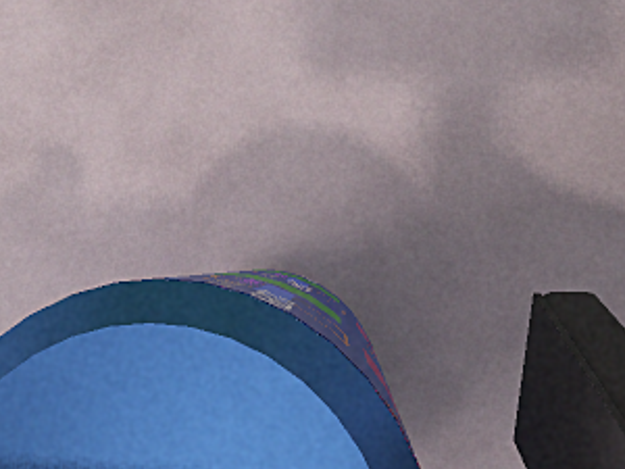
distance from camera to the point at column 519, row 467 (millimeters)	215
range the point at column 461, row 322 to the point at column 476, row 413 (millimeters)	21
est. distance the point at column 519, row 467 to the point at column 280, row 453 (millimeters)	145
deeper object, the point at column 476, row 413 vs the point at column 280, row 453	point at column 476, row 413
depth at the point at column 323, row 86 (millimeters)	219
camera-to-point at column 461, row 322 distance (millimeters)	216
